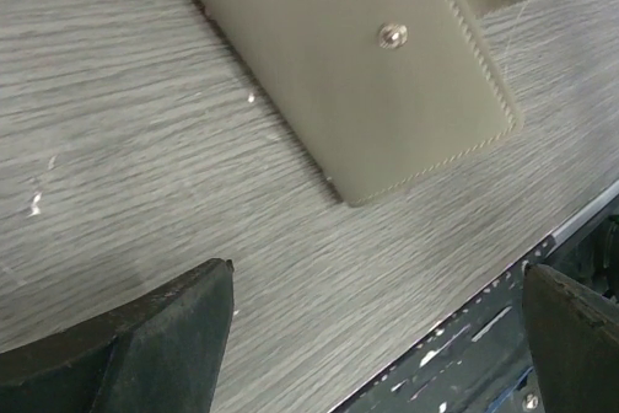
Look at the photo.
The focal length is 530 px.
If the gripper needs to retreat from the black rail at pixel (505, 373), does it go left or right from the camera's viewpoint? left
Compared with the right side of the image, does the left side show less or more of the black rail at pixel (505, 373)? less
